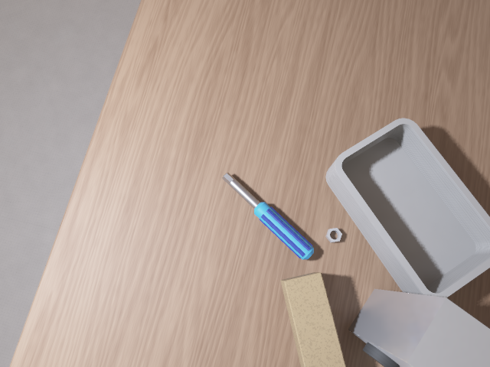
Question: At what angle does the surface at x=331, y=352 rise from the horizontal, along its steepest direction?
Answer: About 0 degrees.

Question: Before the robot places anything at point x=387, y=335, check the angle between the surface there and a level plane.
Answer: About 90 degrees.

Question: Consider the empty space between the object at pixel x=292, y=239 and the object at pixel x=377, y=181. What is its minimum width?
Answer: About 4.9 cm.

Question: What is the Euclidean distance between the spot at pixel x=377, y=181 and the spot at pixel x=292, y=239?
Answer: About 10.6 cm.

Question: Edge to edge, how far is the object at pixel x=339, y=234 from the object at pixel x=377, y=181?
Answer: About 1.8 cm.

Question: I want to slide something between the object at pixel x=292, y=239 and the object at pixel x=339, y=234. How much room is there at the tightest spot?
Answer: About 1.7 cm.

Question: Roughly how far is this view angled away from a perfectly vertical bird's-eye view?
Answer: About 14 degrees.

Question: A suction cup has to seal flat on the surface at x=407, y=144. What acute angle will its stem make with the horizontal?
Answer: About 0 degrees.

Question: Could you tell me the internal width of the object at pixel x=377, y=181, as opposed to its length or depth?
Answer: About 7.8 cm.

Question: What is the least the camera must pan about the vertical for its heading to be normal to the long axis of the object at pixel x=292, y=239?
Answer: About 44 degrees.

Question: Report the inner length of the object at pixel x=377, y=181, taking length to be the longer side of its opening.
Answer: About 13.7 cm.

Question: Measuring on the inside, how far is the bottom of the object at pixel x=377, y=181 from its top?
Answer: About 3.6 cm.

